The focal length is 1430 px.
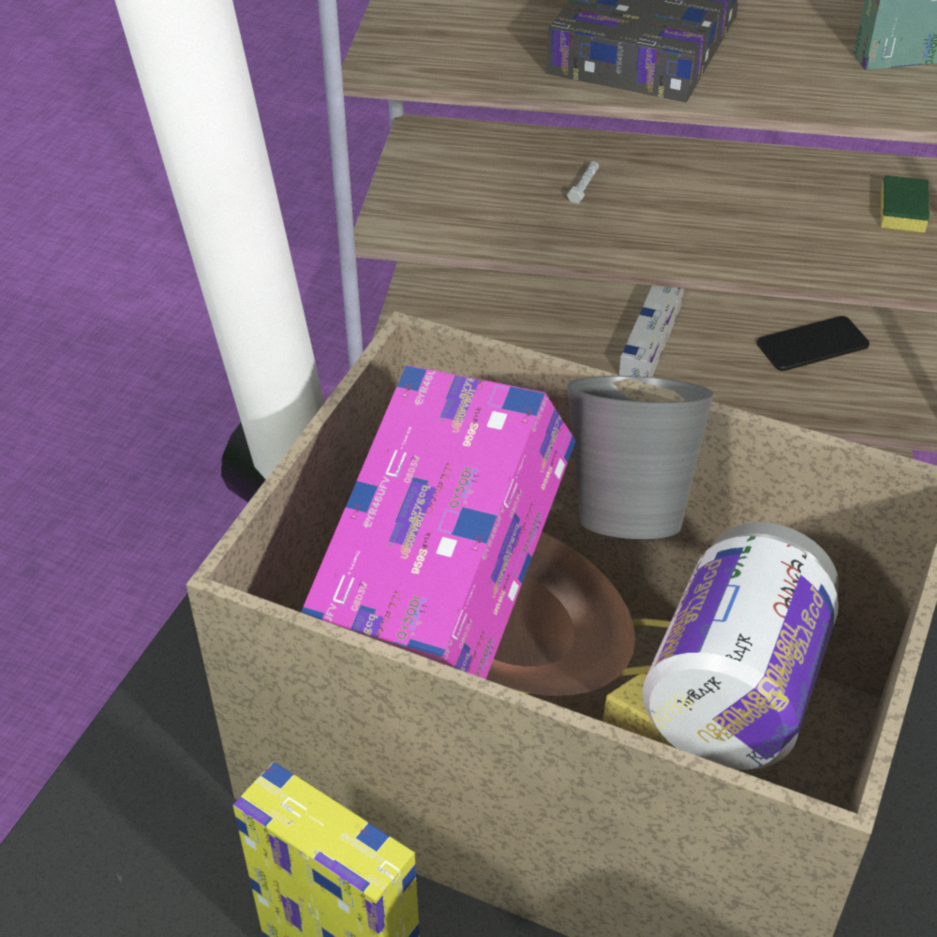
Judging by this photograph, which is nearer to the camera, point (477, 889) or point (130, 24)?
point (130, 24)

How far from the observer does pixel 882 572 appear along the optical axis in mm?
915

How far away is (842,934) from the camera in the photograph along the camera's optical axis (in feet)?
2.871

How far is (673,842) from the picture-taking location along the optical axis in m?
0.755

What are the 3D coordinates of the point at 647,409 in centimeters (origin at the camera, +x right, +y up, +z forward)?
(10.4, 3.4, 82.4)

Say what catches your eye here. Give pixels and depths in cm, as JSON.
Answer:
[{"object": "box", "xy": [444, 518], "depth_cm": 78.4}, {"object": "cup", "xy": [635, 454], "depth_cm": 83.5}]

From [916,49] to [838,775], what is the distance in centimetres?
99.7

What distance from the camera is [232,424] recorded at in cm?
224.1

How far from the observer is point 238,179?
0.783 meters

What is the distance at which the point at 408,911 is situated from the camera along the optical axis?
75.6cm

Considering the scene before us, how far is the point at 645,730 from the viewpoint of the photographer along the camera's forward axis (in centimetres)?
83.6

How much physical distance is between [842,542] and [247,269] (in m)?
0.410

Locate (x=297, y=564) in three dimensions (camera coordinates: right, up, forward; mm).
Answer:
(-108, -61, 905)

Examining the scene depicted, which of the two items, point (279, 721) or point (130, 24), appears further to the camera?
point (279, 721)

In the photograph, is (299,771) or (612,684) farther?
(612,684)

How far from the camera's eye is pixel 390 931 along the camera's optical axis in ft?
2.447

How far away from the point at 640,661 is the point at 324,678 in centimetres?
30.3

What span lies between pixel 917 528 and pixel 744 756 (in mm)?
198
